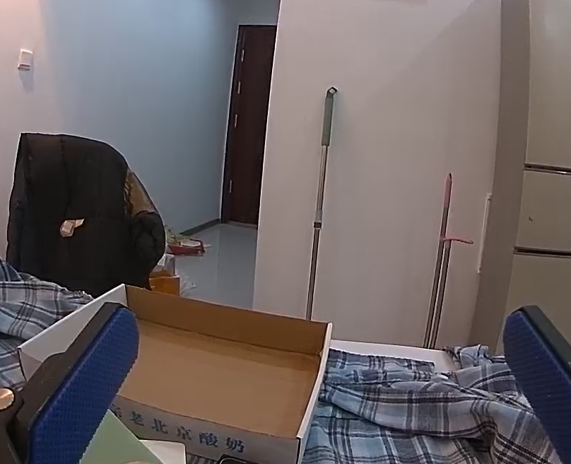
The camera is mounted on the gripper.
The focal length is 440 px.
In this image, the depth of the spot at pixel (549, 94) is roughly 1.05 metres.
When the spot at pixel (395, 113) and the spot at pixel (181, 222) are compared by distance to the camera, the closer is the spot at pixel (395, 113).
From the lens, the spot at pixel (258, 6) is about 4.26 metres away.
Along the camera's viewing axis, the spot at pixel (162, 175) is 3.43 metres out.
